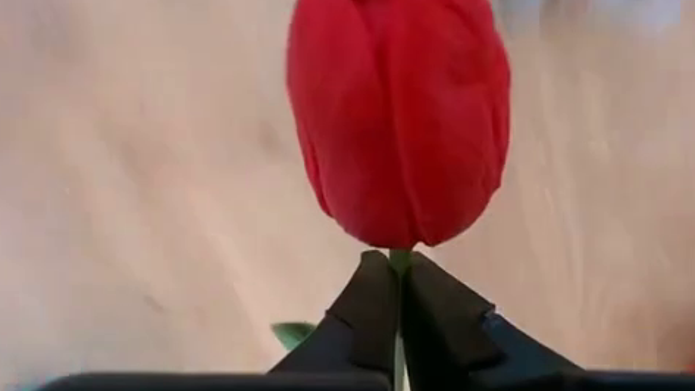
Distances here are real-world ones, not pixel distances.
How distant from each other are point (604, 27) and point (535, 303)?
13.5cm

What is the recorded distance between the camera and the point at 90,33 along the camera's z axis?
0.22 m

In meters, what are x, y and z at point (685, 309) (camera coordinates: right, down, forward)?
(0.172, 0.058, 0.236)

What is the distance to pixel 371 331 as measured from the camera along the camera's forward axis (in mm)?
68

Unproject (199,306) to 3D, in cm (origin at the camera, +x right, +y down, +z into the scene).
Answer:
(-7.5, 5.6, 24.2)

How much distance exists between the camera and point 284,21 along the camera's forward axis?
21.5cm

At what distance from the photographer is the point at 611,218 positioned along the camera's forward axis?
228 mm

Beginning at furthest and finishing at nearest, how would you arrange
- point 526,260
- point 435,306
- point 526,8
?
point 526,260 → point 526,8 → point 435,306

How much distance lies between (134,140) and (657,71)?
0.806ft

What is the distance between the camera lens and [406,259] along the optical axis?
0.323 ft

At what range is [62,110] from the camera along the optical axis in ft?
0.74

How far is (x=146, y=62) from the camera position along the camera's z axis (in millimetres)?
220

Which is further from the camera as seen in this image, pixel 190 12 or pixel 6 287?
pixel 6 287

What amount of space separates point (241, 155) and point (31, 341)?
15.1 cm

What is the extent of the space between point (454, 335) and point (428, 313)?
0.01 meters

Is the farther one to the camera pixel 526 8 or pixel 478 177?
pixel 526 8

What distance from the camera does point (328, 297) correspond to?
23.9 centimetres

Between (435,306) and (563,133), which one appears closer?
(435,306)

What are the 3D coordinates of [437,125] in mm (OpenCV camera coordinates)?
(16, -13, 86)

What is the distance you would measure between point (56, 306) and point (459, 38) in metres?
0.25

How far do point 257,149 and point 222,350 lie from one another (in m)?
0.11

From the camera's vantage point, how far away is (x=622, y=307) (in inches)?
9.33

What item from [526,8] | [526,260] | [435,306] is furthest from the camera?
[526,260]
